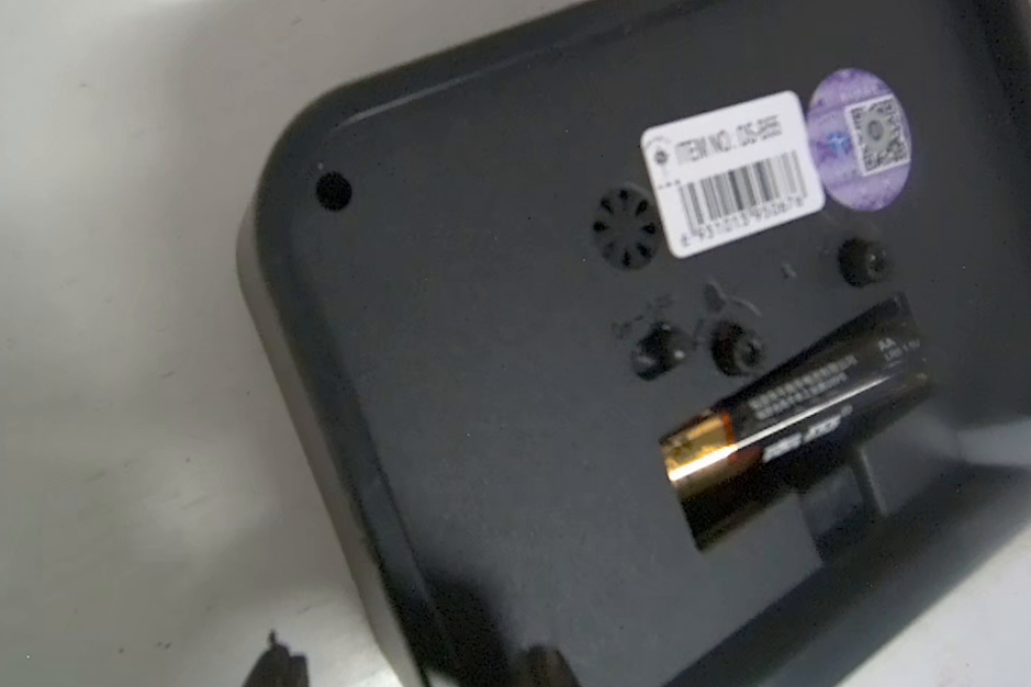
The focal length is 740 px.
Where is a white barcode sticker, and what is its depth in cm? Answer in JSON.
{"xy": [732, 175], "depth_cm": 11.9}
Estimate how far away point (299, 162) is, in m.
0.095
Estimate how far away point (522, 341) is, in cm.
10.5
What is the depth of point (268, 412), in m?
0.127
